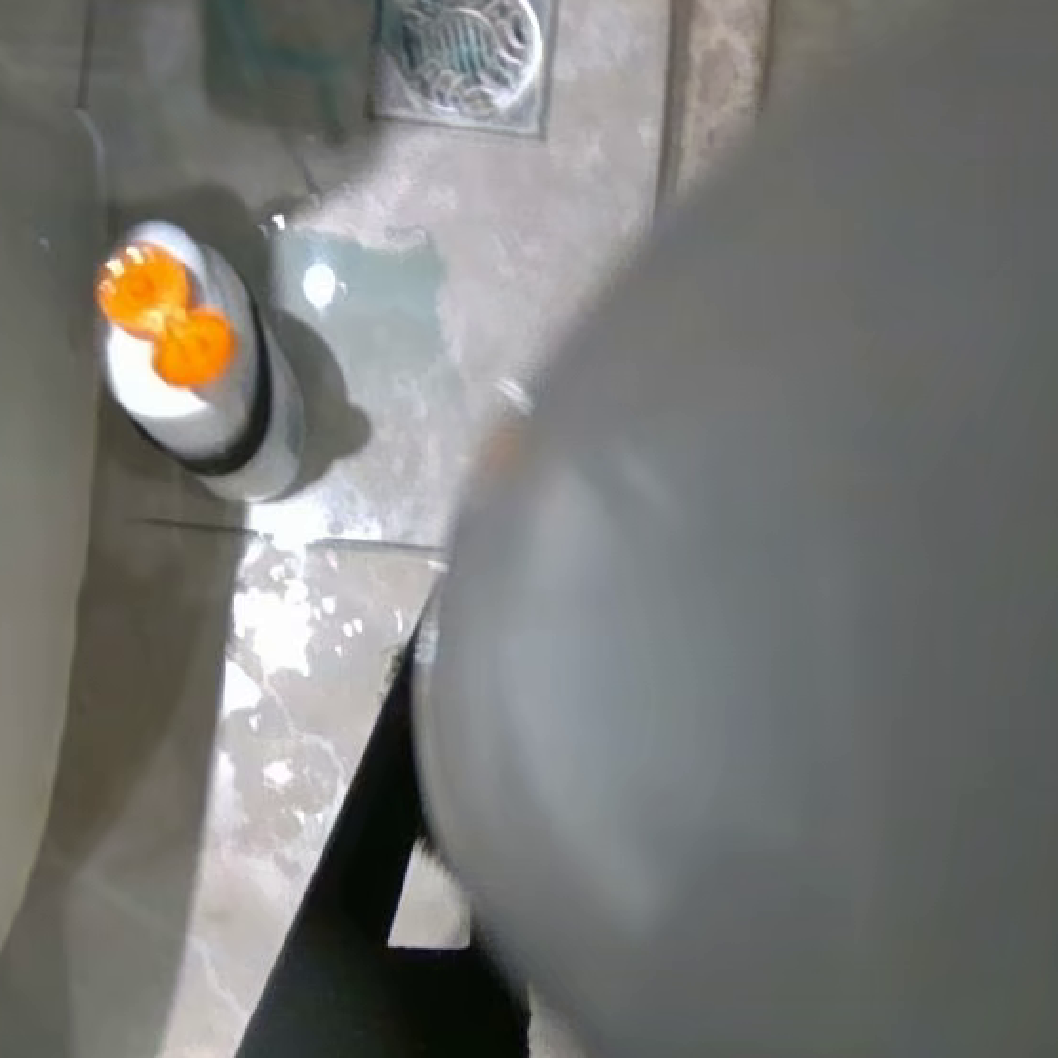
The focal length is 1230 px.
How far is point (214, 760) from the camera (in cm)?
69.6
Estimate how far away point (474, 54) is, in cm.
71.1
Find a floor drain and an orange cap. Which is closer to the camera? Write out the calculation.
Floor drain: pixel (463, 31), depth: about 71.1 cm
Orange cap: pixel (202, 366), depth: about 41.8 cm
Compare the depths: 41.8 < 71.1
Closer to the camera: orange cap
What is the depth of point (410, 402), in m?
0.70
